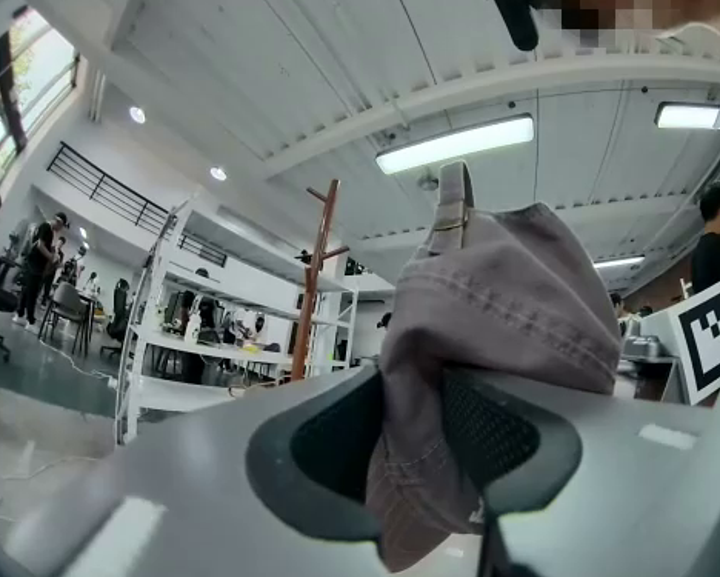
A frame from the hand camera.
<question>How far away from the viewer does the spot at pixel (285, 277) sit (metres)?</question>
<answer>About 2.719 metres from the camera.</answer>
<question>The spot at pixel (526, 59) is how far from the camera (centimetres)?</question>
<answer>About 80.4 centimetres.</answer>
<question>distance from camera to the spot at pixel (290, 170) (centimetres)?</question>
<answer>About 243.1 centimetres.</answer>
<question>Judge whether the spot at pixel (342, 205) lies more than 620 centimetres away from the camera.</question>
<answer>no</answer>
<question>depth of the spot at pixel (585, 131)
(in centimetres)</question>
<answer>Approximately 110.2 centimetres.</answer>
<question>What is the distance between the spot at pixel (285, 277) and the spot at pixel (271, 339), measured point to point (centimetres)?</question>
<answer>It comes to 312.1 centimetres.</answer>
